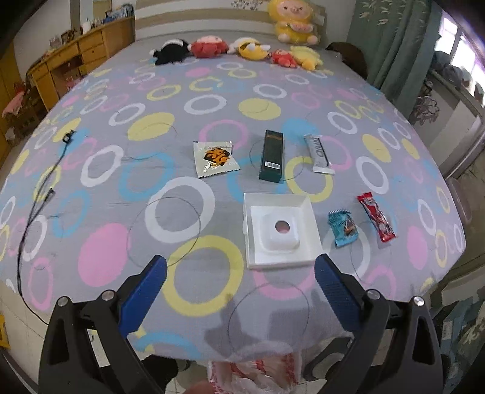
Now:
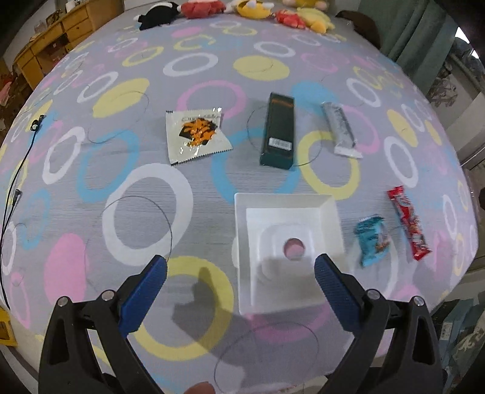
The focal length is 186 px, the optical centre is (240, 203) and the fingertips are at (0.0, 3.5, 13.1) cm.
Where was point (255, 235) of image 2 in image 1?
[257, 219]
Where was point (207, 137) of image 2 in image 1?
[223, 160]
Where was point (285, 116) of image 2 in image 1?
[277, 147]
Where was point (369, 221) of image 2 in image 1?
[338, 213]
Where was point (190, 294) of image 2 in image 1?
[212, 261]
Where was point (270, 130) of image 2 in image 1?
[266, 156]
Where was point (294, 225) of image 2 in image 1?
[283, 213]
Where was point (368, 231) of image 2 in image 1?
[337, 219]
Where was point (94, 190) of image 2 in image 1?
[137, 193]
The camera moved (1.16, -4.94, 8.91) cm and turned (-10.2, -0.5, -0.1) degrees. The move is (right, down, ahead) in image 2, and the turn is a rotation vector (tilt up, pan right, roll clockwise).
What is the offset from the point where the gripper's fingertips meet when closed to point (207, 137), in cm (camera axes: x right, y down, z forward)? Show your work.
Same point in image 1: (223, 160)
Lens distortion: too large to triangulate
Depth ≈ 19.4 cm
Right of the camera ≈ -3.6 cm
Down from the camera ≈ -7.3 cm
Offset = (right, down, depth) − fingertips = (-3.6, -7.3, 19.4) − (0.0, 3.5, 13.1) = (-3.6, -10.8, 6.3) cm
Between the fingers? no
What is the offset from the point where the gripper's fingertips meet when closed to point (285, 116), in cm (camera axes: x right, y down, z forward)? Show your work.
Same point in image 1: (277, 147)
Lens distortion: too large to triangulate
Depth ≈ 20.9 cm
Right of the camera ≈ 5.6 cm
Down from the camera ≈ -10.8 cm
Offset = (right, down, depth) − fingertips = (5.6, -10.8, 20.9) − (0.0, 3.5, 13.1) = (5.6, -14.3, 7.8) cm
Between the fingers? no
